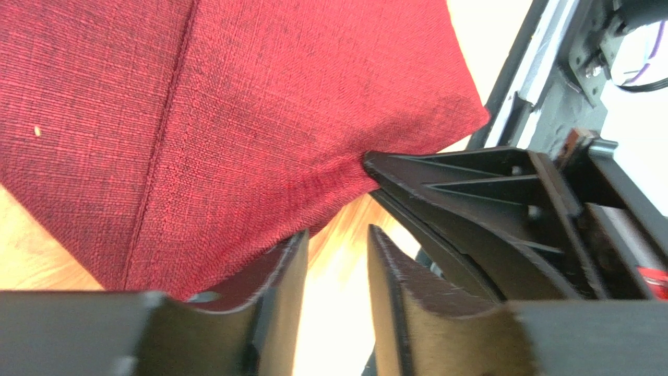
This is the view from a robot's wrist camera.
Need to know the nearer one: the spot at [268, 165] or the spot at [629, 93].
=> spot at [268, 165]
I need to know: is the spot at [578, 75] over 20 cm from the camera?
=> yes
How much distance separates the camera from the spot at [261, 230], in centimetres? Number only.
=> 14
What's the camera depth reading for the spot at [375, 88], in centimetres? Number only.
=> 17
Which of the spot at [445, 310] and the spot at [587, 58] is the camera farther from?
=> spot at [587, 58]
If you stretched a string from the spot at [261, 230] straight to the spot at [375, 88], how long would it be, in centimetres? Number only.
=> 9
